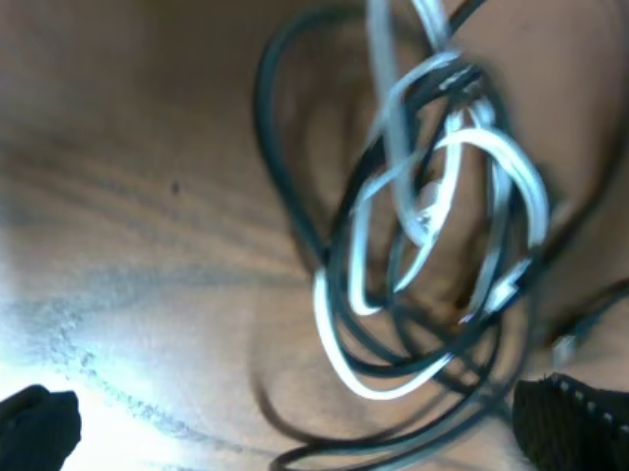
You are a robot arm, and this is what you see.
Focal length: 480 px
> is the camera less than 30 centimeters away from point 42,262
yes
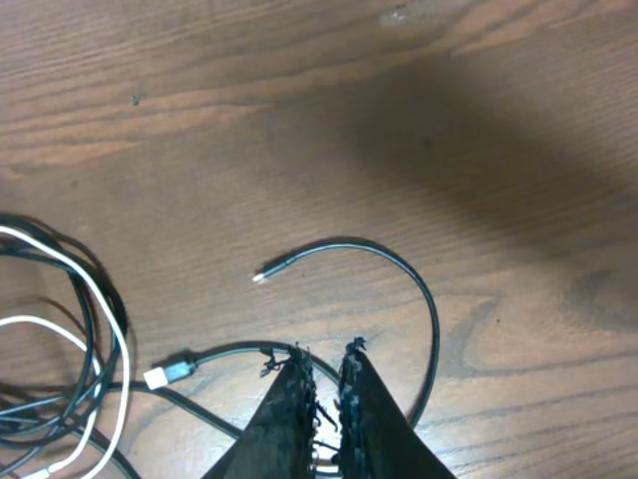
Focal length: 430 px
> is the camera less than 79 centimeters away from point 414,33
yes
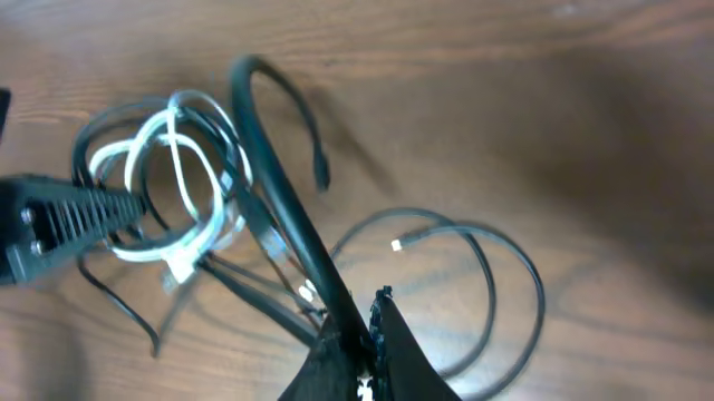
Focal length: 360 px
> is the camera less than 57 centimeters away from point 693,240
yes
